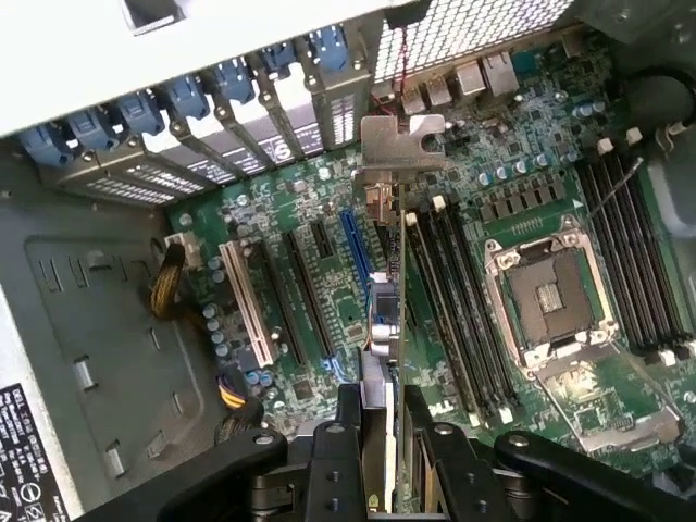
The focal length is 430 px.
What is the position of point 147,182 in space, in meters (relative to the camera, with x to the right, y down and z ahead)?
(-0.105, -0.044, 0.224)

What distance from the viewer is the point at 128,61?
139 millimetres

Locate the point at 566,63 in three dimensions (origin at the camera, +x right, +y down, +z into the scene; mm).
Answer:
(149, -137, 287)

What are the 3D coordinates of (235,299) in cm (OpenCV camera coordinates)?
(-7.6, 2.3, 29.2)

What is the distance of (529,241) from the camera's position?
28.7 cm

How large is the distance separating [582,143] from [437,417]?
21.1cm

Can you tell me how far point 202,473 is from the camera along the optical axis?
0.086 m

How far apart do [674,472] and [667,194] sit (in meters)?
0.197

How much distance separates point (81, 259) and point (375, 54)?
0.556 ft

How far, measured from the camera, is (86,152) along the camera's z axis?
0.592 ft

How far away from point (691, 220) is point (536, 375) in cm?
14.0

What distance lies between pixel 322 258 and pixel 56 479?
18.0cm

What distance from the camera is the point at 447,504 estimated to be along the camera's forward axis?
0.076 m

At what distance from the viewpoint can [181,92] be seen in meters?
0.167

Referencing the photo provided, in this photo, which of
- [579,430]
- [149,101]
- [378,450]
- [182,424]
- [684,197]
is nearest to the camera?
[378,450]

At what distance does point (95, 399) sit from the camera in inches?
6.92

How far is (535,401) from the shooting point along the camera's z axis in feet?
0.972

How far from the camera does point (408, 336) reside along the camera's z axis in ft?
0.966

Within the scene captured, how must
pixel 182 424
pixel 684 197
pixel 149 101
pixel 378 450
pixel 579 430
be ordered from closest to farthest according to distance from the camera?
pixel 378 450, pixel 149 101, pixel 182 424, pixel 684 197, pixel 579 430

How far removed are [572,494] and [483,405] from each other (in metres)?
0.213

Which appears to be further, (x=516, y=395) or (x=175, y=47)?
(x=516, y=395)

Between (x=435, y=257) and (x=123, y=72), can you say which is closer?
(x=123, y=72)

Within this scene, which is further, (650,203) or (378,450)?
(650,203)
